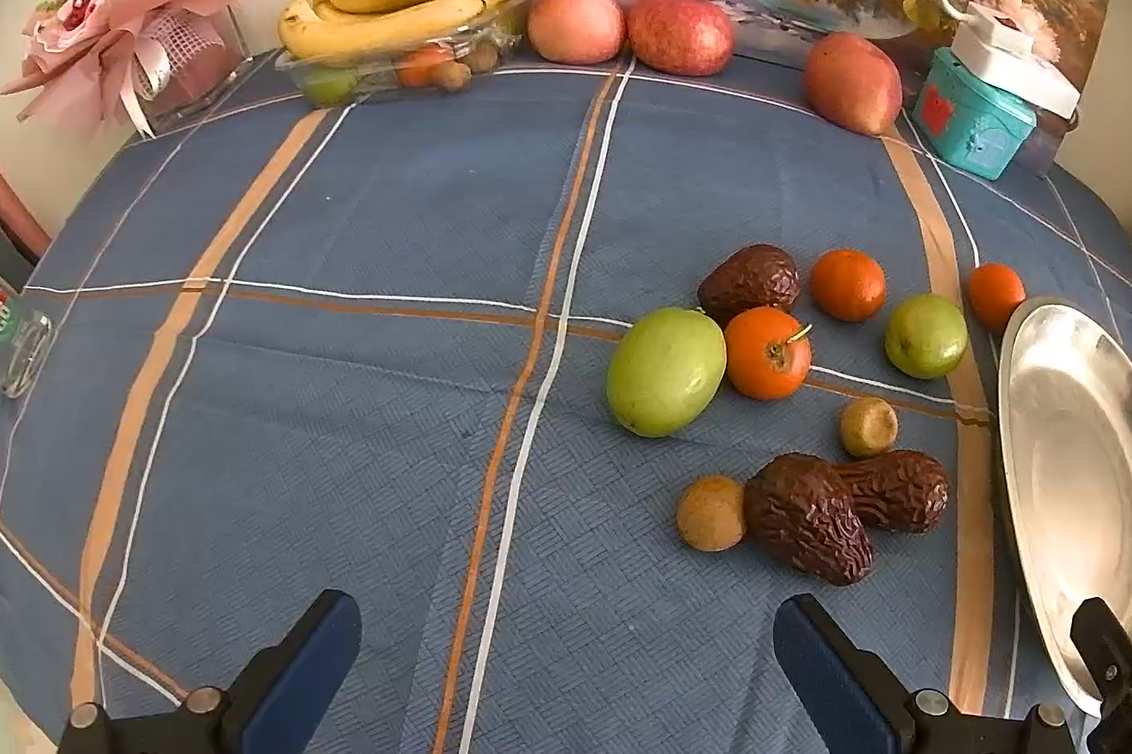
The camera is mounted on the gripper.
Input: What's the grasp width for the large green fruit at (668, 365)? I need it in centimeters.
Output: About 3.8 centimeters across.
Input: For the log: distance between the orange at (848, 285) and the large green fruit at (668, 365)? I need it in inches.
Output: ~4.0 inches
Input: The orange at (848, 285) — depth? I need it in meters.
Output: The camera is 0.182 meters from the orange at (848, 285).
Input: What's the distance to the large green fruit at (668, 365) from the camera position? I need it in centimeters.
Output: About 16.3 centimeters from the camera.
